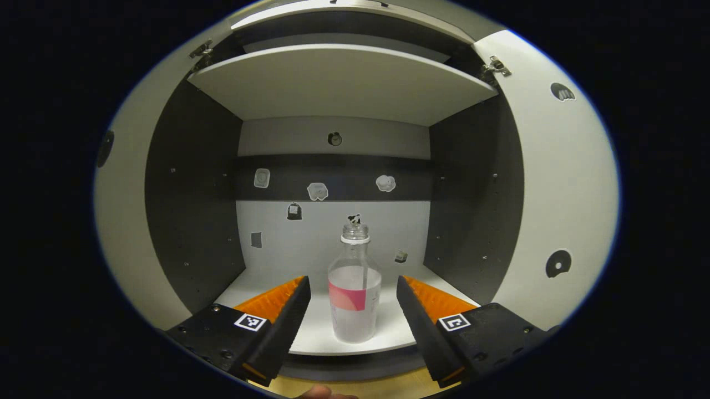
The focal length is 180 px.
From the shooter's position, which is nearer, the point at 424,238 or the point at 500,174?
the point at 500,174

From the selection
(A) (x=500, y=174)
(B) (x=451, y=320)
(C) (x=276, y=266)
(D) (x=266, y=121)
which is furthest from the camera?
(C) (x=276, y=266)

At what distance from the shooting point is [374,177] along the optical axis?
1.256ft

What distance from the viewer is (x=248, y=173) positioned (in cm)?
34.7

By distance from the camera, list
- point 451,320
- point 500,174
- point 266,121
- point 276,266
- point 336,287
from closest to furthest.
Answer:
1. point 451,320
2. point 336,287
3. point 500,174
4. point 266,121
5. point 276,266

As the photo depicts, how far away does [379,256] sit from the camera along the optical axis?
1.345ft

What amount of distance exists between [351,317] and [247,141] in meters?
0.431

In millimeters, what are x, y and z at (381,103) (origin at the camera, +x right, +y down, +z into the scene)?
(53, -220, 297)

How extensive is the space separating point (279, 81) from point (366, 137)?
0.231 metres

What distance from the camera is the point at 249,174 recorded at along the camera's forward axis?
34.8 cm

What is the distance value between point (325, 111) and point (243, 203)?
0.980ft

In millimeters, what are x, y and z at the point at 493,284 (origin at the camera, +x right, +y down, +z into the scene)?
(226, 151, 190)

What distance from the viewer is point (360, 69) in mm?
185

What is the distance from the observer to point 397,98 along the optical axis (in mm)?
271

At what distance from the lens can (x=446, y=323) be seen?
0.203ft

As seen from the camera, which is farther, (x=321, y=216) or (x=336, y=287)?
(x=321, y=216)

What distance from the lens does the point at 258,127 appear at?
0.335m

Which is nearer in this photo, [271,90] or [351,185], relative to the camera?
[271,90]

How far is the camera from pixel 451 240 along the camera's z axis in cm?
32.7

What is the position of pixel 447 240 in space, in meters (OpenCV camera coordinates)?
(0.204, 0.094, 0.340)

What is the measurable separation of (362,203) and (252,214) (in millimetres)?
257

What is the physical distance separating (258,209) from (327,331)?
316mm

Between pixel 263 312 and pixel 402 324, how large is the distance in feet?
0.755
